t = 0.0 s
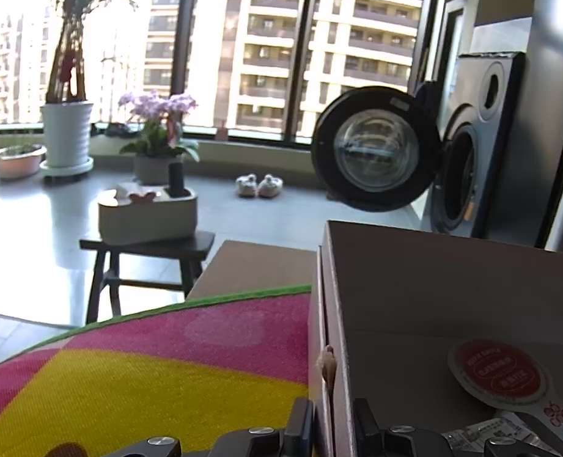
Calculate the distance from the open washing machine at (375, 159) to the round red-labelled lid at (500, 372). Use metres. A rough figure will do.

1.6 m.

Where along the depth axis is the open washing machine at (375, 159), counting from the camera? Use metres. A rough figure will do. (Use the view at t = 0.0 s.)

1.8 m.

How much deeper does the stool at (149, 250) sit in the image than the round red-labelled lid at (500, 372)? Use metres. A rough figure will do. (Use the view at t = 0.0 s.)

0.8 m.

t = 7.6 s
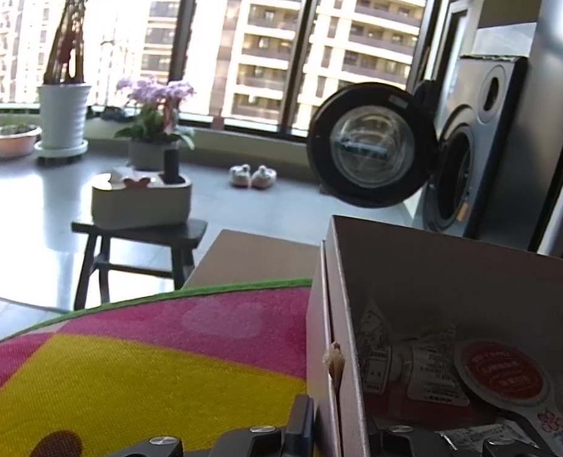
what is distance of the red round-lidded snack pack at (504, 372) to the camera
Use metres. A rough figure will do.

0.2 m.

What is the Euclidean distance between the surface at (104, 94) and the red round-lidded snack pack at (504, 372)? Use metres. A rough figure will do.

2.7 m.

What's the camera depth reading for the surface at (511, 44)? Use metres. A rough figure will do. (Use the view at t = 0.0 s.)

1.2 m.

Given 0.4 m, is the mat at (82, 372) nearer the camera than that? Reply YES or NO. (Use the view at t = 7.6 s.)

YES.

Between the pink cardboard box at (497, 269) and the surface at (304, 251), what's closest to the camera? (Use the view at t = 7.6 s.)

The pink cardboard box at (497, 269).

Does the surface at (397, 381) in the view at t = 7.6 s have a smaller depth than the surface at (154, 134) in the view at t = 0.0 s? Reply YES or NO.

YES.

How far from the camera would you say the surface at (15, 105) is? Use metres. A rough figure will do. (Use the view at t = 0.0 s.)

2.7 m.

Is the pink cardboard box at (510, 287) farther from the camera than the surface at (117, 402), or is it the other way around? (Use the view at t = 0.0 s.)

The pink cardboard box at (510, 287).

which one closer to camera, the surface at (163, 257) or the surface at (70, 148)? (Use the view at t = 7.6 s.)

The surface at (163, 257).

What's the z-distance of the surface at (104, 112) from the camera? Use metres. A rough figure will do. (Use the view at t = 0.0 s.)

2.6 m.

